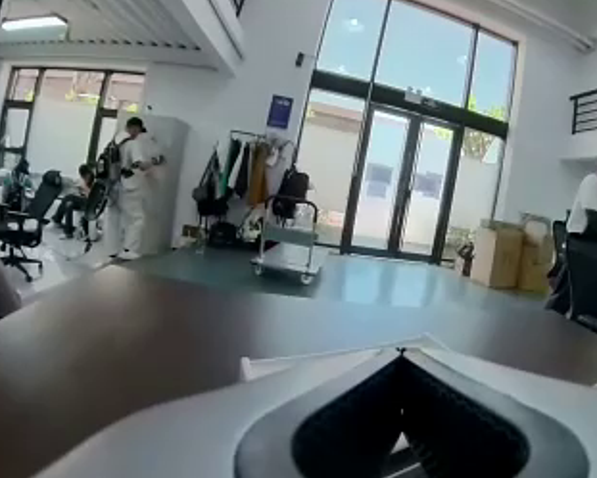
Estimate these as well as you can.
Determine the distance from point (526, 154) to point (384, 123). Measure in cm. I'd say 264.3 centimetres.
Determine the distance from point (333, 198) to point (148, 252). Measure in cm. I'd say 268.4 centimetres.
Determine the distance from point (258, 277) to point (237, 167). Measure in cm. I'd say 143.1 centimetres.
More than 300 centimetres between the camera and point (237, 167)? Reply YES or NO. YES.
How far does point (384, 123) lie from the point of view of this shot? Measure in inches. The depth is 165.5 inches.
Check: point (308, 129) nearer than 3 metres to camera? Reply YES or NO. NO.
